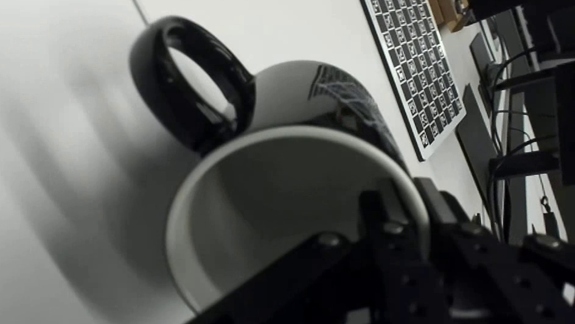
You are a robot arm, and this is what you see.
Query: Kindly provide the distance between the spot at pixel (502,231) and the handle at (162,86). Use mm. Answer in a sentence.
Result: The vector from the spot at pixel (502,231) to the handle at (162,86) has a length of 726 mm.
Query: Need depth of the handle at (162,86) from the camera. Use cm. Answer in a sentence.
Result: The distance from the camera to the handle at (162,86) is 13.7 cm.
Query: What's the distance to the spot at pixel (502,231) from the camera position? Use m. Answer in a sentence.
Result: From where the picture was taken, the spot at pixel (502,231) is about 0.728 m away.
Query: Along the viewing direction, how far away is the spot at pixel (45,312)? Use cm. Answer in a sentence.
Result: Looking through the camera, the spot at pixel (45,312) is about 15.5 cm away.
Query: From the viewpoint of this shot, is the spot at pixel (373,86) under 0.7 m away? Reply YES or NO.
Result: YES
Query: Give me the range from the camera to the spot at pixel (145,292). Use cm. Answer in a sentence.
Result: The spot at pixel (145,292) lies at roughly 18.5 cm from the camera.
